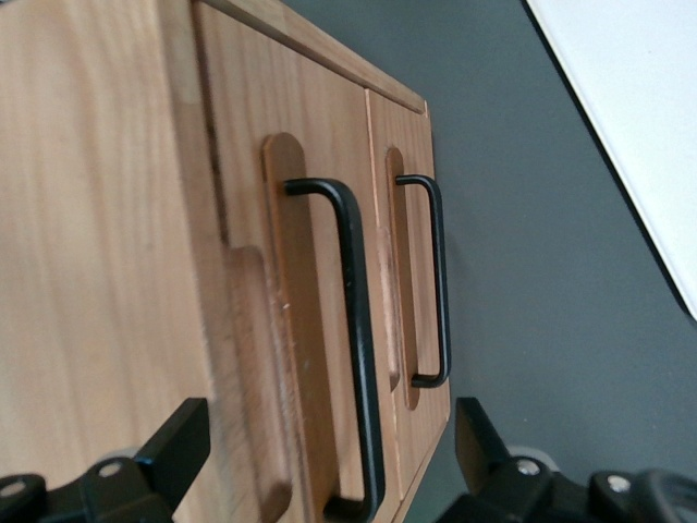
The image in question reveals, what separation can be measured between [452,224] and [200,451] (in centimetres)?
35.9

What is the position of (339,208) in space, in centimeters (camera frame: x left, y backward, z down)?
(0.6, -17.9, -2.3)

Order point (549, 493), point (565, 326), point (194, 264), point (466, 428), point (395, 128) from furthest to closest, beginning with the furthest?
point (565, 326)
point (395, 128)
point (194, 264)
point (466, 428)
point (549, 493)

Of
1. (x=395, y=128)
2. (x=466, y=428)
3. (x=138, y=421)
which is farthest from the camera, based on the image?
(x=395, y=128)

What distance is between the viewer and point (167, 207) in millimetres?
143

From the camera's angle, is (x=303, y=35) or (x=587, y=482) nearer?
(x=303, y=35)

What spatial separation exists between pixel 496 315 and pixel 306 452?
29.8cm

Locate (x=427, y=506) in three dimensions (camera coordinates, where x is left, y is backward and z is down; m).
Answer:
(-0.091, -0.513, 0.301)

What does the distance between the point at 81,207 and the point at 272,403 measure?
10.9 cm

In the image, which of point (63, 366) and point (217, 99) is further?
point (63, 366)

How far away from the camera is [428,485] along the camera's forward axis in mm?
507

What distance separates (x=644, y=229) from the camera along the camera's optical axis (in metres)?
0.369

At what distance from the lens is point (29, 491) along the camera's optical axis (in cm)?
9.3

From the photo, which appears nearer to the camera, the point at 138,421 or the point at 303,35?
the point at 138,421

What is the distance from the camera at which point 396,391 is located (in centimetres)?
31.3

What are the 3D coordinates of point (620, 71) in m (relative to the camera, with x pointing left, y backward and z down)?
(-0.230, -0.357, -0.164)

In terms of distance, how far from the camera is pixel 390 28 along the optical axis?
0.434 metres

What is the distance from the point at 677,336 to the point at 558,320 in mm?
97

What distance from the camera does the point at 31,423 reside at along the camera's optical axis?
19.2 cm

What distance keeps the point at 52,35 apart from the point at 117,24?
0.033m

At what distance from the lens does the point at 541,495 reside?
86mm

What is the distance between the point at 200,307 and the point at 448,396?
37.9 centimetres

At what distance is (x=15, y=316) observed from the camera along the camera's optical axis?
184 millimetres
